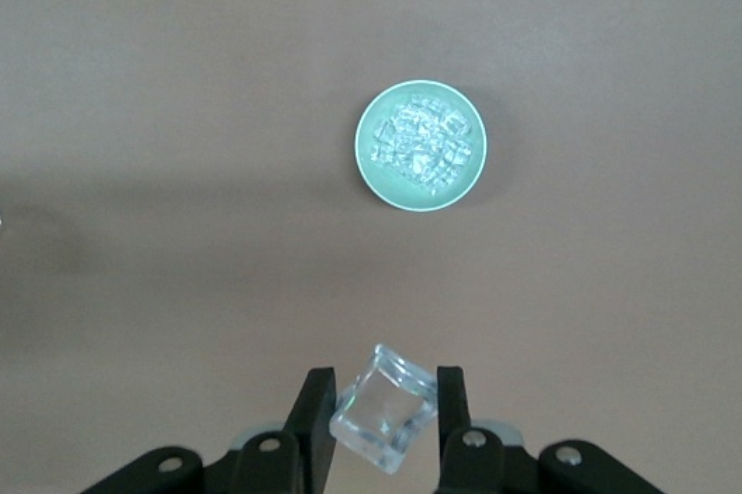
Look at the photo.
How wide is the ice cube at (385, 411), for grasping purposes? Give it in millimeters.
25 millimeters.
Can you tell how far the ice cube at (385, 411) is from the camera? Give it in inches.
6.4 inches.
